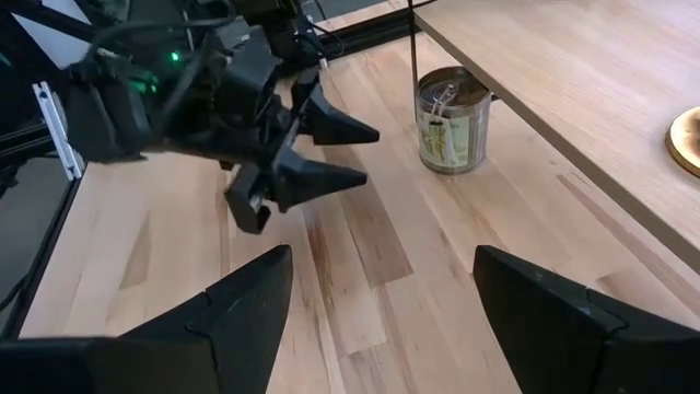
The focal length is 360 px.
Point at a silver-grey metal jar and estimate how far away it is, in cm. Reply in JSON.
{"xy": [453, 100], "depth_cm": 35.0}
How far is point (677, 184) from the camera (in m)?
0.173
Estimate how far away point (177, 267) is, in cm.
39.4
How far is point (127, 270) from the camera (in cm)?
40.4
